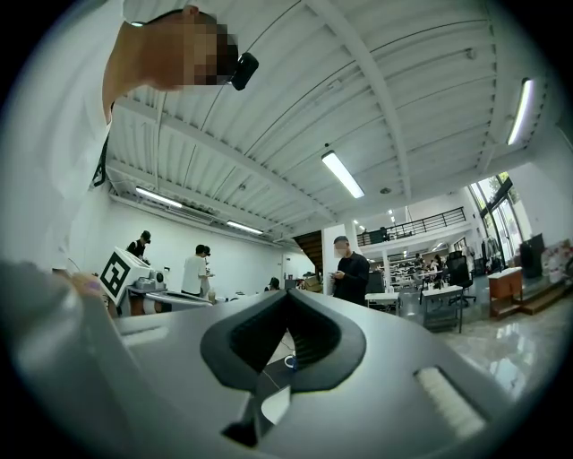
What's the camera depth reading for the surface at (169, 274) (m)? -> approximately 3.22 metres
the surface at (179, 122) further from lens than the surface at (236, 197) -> no
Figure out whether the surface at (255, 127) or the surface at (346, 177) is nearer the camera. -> the surface at (255, 127)
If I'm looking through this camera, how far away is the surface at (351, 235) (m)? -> approximately 3.32 metres
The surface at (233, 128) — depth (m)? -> approximately 1.49 metres
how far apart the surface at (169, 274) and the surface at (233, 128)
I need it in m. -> approximately 4.33 metres
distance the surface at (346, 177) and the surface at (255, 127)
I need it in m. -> approximately 1.42 metres
